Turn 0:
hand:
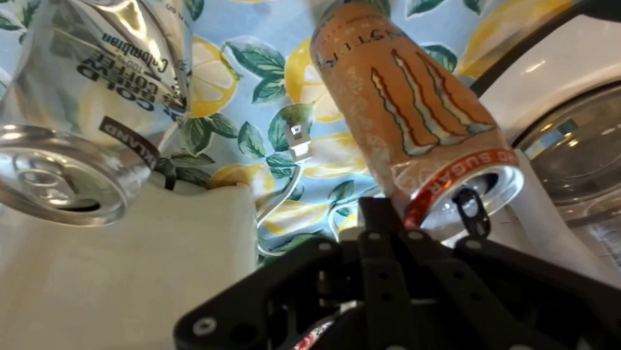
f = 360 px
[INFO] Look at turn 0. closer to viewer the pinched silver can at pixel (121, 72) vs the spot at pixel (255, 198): The pinched silver can at pixel (121, 72)
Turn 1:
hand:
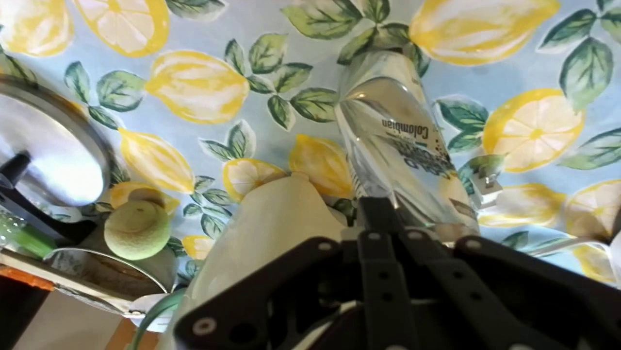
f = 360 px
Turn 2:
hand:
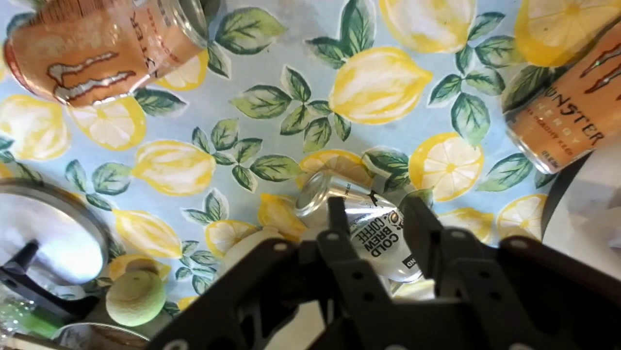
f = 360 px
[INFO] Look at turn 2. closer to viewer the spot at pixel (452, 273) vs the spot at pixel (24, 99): The spot at pixel (452, 273)
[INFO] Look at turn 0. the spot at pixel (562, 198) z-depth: 31 cm
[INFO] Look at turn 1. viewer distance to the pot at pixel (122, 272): 55 cm
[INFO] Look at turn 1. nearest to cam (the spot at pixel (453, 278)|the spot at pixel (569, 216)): The spot at pixel (453, 278)
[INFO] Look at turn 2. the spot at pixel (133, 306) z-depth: 43 cm
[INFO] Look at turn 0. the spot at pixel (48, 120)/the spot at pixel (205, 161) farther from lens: The spot at pixel (205, 161)
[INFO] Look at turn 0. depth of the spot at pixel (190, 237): 30 cm
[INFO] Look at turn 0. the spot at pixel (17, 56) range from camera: 25 cm
